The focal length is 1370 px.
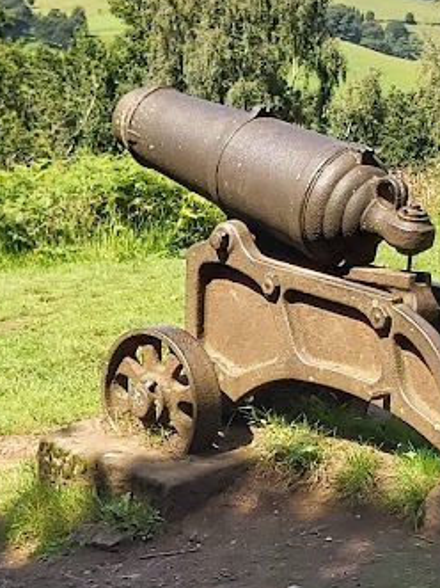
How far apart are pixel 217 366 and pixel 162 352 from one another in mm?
300

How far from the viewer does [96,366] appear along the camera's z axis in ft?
28.4

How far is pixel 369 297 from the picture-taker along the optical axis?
18.2 ft

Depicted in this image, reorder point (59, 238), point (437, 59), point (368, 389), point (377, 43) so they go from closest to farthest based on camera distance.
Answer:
point (368, 389) < point (59, 238) < point (437, 59) < point (377, 43)

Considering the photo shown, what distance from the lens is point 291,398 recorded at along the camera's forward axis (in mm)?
6508

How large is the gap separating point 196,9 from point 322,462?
32458 millimetres

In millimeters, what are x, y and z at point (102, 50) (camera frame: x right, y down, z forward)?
(-4109, -8487, 48716)

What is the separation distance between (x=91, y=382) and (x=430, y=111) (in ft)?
71.2

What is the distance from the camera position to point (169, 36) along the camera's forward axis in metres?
37.6

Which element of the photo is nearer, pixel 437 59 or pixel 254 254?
pixel 254 254

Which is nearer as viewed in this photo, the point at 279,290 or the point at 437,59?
the point at 279,290

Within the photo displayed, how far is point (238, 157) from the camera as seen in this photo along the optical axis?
606 cm

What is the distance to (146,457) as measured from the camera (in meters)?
6.20

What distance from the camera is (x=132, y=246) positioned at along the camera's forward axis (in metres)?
13.1

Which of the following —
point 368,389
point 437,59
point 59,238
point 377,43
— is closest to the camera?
point 368,389

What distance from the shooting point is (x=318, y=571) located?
5102 millimetres

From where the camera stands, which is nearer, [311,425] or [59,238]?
[311,425]

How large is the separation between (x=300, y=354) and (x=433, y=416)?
70 centimetres

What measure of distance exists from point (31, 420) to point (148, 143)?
6.54ft

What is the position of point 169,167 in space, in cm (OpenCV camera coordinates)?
(-24, -59, 652)

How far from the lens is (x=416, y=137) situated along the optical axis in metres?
33.4

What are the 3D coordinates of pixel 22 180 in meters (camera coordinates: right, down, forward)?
(-1.92, -1.10, 13.57)

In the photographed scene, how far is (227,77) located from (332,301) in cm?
3135
